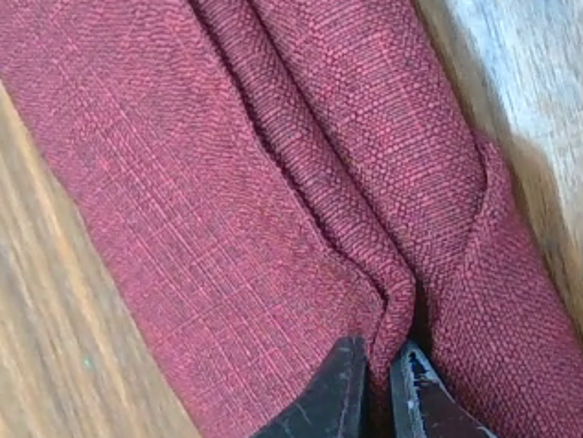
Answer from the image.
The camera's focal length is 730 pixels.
Query: Please estimate how far the spot at <181, 50> lies from the spot at <2, 370>. I need it in centimetres. Reply in plain English.
Result: It comes to 13 centimetres.
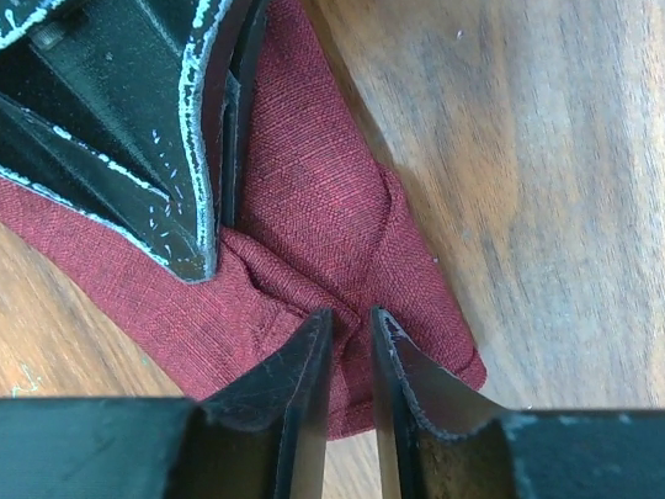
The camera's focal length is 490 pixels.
Query: Please estimate how far the spot at <568, 104> lies from the spot at <549, 19>. I need it in centimetres. Reply in plain English.
Result: It comes to 2 centimetres.
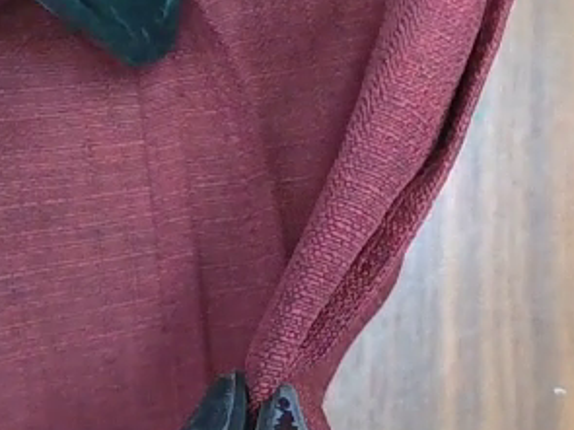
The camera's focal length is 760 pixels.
Query: Please estimate how far the spot at <216, 300> lies from the spot at <446, 189>. I need it in centimetres. Reply in plain English.
Result: It comes to 7 centimetres.
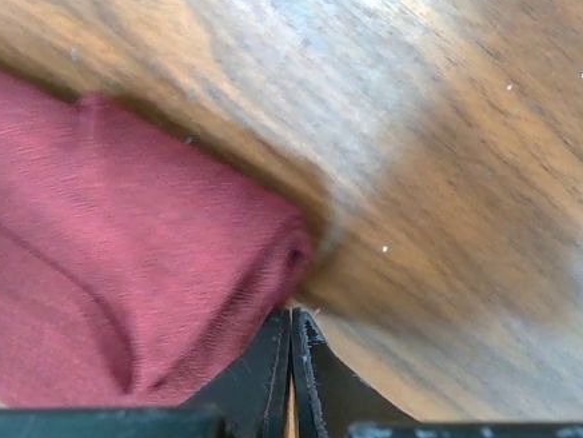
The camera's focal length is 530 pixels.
Query: Please estimate how far the spot at <574, 223> lies from the spot at <19, 190>. I need it in centimetres. Reply in plain English.
Result: It comes to 16 centimetres.
